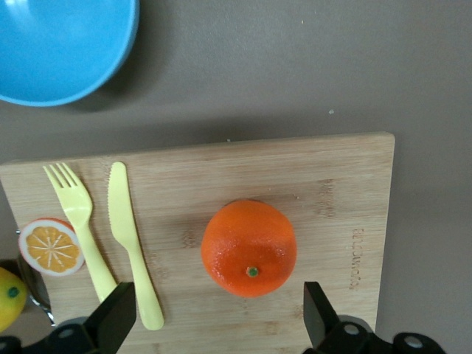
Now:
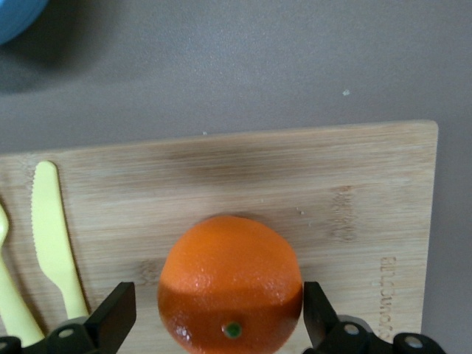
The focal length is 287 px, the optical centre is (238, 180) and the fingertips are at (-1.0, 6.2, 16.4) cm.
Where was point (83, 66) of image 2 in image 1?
[142, 92]
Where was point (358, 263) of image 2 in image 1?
[336, 233]
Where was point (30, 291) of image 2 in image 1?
[105, 251]
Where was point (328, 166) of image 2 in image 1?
[316, 165]
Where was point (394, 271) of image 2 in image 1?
[362, 239]
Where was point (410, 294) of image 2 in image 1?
[373, 255]
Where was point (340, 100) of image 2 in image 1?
[327, 117]
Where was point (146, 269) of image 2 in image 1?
[186, 236]
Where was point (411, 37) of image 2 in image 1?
[379, 73]
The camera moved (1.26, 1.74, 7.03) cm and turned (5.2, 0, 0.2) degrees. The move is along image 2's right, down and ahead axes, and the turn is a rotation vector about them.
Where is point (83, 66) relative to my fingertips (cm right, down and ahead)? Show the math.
Match in image 1: (142, 92)
Lens distortion: small
With the camera's turn undone = (142, 92) rotated by (-5.2, 0, -0.2) degrees = (144, 120)
Disparity in x = 144 - 83 = 61 px
Pixels from centre = 144 - 238 = -94 px
Depth = (focal length * move right - pixels from centre * move ahead) / disparity = (287 * 1.26 - (-94) * 7.03) / 61 = (361.62 - (-660.82)) / 61 = 1022.44 / 61 = 16.8 cm
Right of the camera = (x - centre x) * depth / focal length = (83 - 238) * 16.8 / 287 = -9.1 cm
Down from the camera = (y - centre y) * depth / focal length = (66 - 180) * 16.8 / 287 = -6.7 cm
From the fingertips = (right, down, depth) - fingertips = (-9.1, -6.7, 16.8) - (-1.0, 6.2, 16.4) = (-8.1, -12.9, 0.4) cm
If I closed now, would that point be between the fingertips? no
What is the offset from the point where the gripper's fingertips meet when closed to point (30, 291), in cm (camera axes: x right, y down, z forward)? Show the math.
Match in image 1: (105, 251)
Lens distortion: small
With the camera's turn undone = (105, 251) rotated by (-5.2, 0, -0.2) degrees = (102, 280)
Disparity in x = 102 - 30 = 72 px
Pixels from centre = 102 - 238 = -136 px
Depth = (focal length * move right - pixels from centre * move ahead) / disparity = (287 * 1.26 - (-136) * 7.03) / 72 = (361.62 - (-956.08)) / 72 = 1317.7 / 72 = 18.3 cm
Right of the camera ≈ -13.4 cm
Down from the camera ≈ 7.2 cm
From the fingertips = (right, down, depth) - fingertips = (-13.4, 7.2, 18.3) - (-1.0, 6.2, 16.4) = (-12.4, 1.0, 1.9) cm
If I closed now, would that point be between the fingertips? no
